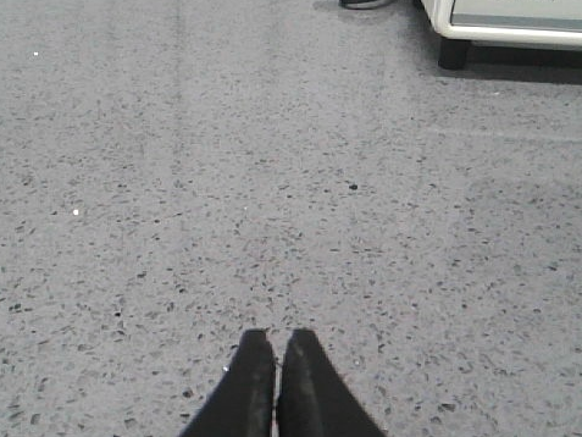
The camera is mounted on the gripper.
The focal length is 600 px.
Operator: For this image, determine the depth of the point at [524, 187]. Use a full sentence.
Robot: The estimated depth of the point at [524, 187] from the camera is 0.270 m.
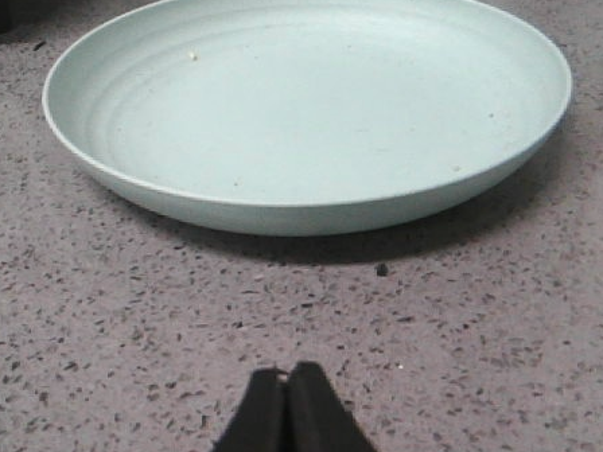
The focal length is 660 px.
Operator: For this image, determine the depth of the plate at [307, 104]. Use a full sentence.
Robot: The estimated depth of the plate at [307, 104] from the camera is 0.288 m.
